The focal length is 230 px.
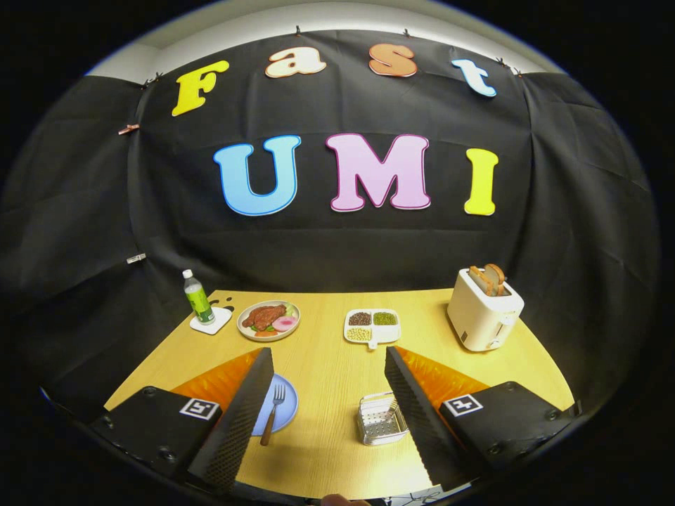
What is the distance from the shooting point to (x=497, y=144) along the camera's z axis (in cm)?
60.5

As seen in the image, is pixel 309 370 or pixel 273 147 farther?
pixel 273 147

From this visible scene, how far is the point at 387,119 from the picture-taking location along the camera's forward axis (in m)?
0.614

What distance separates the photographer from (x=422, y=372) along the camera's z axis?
10.1 cm

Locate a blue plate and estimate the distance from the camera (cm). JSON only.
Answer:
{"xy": [284, 405], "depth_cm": 34.8}

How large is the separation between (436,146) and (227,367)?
81.9 cm

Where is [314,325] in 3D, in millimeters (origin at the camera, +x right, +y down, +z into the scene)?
(-68, 249, 656)

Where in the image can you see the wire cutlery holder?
(381,420)

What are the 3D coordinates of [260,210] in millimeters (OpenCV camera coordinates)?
(-262, -169, 748)

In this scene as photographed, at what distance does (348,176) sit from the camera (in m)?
0.694

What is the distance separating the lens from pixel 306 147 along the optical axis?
666 millimetres

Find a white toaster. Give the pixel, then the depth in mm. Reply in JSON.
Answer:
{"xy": [484, 308], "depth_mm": 415}

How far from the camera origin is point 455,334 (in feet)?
1.773

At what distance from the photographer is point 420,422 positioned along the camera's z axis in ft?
0.223

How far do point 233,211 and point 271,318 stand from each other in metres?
0.443

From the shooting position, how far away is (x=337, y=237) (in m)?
0.777

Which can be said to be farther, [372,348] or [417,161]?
[417,161]

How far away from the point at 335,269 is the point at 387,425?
61.7 cm

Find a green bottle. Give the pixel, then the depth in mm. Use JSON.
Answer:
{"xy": [198, 298], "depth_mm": 618}

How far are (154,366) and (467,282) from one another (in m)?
0.891

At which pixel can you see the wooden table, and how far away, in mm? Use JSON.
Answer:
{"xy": [325, 372], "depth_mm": 455}

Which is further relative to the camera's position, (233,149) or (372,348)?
(233,149)
